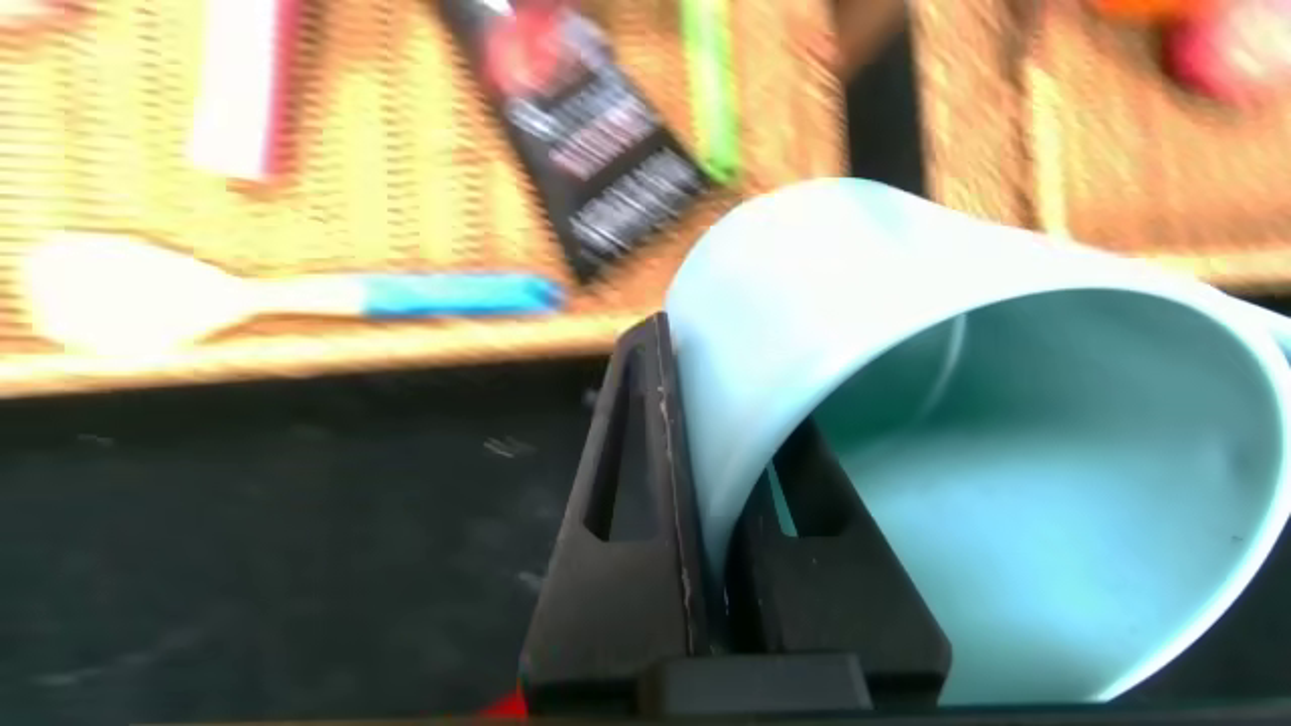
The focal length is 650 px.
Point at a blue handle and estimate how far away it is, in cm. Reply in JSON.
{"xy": [473, 293], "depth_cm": 25.0}
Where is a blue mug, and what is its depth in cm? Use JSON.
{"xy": [1041, 390], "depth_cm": 12.3}
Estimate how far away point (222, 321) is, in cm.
23.7
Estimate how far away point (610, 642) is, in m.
0.067
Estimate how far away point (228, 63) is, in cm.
25.0
